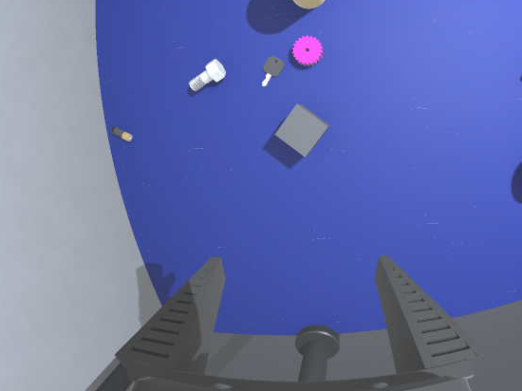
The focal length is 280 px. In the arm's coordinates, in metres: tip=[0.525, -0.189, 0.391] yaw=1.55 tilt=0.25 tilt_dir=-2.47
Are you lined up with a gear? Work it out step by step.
Gear: at (309, 55)
Going straight down, the gripper lands at: (333, 156)
Gap right in the picture ≈ -0.034 m
Gap up in the picture ≈ 0.149 m
Picture right, in the arm's axes = (cos(yaw), sin(yaw)) = (cos(1.55), sin(1.55)) = (0.021, 1.000)
Picture up, in the arm's axes = (-sin(yaw), cos(yaw)) = (-1.000, 0.021)
Move = gap right · picture right + gap up · picture up = -0.034 · (0.021, 1.000) + 0.149 · (-1.000, 0.021) = (-0.150, -0.031) m
New position = tip + move = (0.525, -0.189) + (-0.150, -0.031) = (0.375, -0.220) m
Distance to move = √((-0.150)² + (-0.031)²) = 0.153 m
Lined up (within 0.02 m)? 0.153 ≥ 0.02, so no
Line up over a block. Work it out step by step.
Block: at (302, 130)
Going straight down, the gripper lands at: (333, 156)
Gap right in the picture ≈ -0.041 m
Gap up in the picture ≈ 0.041 m
Picture right, in the arm's axes = (cos(yaw), sin(yaw)) = (cos(1.55), sin(1.55)) = (0.021, 1.000)
Picture up, in the arm's axes = (-sin(yaw), cos(yaw)) = (-1.000, 0.021)
Move = gap right · picture right + gap up · picture up = -0.041 · (0.021, 1.000) + 0.041 · (-1.000, 0.021) = (-0.042, -0.040) m
New position = tip + move = (0.525, -0.189) + (-0.042, -0.040) = (0.483, -0.229) m
Distance to move = √((-0.042)² + (-0.040)²) = 0.058 m
Lined up before moving (within 0.02 m)? 0.058 ≥ 0.02, so no
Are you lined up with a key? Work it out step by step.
Key: at (272, 68)
Going straight down, the gripper lands at: (333, 156)
Gap right in the picture ≈ -0.092 m
Gap up in the picture ≈ 0.135 m
Picture right, in the arm's axes = (cos(yaw), sin(yaw)) = (cos(1.55), sin(1.55)) = (0.021, 1.000)
Picture up, in the arm's axes = (-sin(yaw), cos(yaw)) = (-1.000, 0.021)
Move = gap right · picture right + gap up · picture up = -0.092 · (0.021, 1.000) + 0.135 · (-1.000, 0.021) = (-0.137, -0.089) m
New position = tip + move = (0.525, -0.189) + (-0.137, -0.089) = (0.388, -0.278) m
Distance to move = √((-0.137)² + (-0.089)²) = 0.163 m
Lined up (within 0.02 m)? 0.163 ≥ 0.02, so no
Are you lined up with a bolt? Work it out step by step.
Bolt: at (211, 73)
Going straight down, the gripper lands at: (333, 156)
Gap right in the picture ≈ -0.182 m
Gap up in the picture ≈ 0.131 m
Picture right, in the arm's axes = (cos(yaw), sin(yaw)) = (cos(1.55), sin(1.55)) = (0.021, 1.000)
Picture up, in the arm's axes = (-sin(yaw), cos(yaw)) = (-1.000, 0.021)
Move = gap right · picture right + gap up · picture up = -0.182 · (0.021, 1.000) + 0.131 · (-1.000, 0.021) = (-0.135, -0.179) m
New position = tip + move = (0.525, -0.189) + (-0.135, -0.179) = (0.390, -0.368) m
Distance to move = √((-0.135)² + (-0.179)²) = 0.224 m
Lined up (within 0.02 m)? 0.224 ≥ 0.02, so no
